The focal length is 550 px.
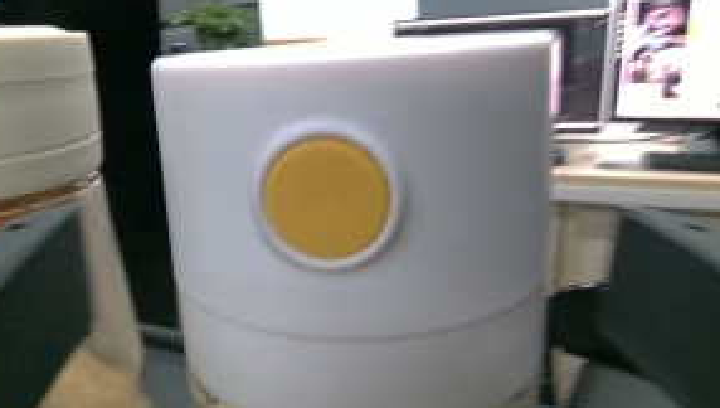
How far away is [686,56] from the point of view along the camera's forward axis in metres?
1.464

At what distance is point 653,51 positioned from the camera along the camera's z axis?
1.479m

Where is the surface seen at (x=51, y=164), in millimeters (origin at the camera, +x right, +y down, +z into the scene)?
(-78, -10, 129)

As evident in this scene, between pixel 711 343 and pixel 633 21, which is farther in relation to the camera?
pixel 633 21

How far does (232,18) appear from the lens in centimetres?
419.4

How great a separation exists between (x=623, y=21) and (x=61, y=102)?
63.10 inches

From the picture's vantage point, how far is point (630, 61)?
1502mm

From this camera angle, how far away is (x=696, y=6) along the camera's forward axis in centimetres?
142.6

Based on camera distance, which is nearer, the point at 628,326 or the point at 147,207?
the point at 628,326

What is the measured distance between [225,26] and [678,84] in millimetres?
3482

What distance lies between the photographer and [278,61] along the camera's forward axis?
0.069 metres

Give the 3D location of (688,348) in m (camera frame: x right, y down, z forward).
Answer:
(0.047, 0.021, 0.086)

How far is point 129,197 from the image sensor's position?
59.10 inches

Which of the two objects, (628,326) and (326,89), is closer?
(326,89)

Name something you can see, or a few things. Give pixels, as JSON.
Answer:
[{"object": "white-lidded jar", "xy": [348, 255]}]

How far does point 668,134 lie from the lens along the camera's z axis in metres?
1.734

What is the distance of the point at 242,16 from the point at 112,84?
9.787ft

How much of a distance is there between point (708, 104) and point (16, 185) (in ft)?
5.522
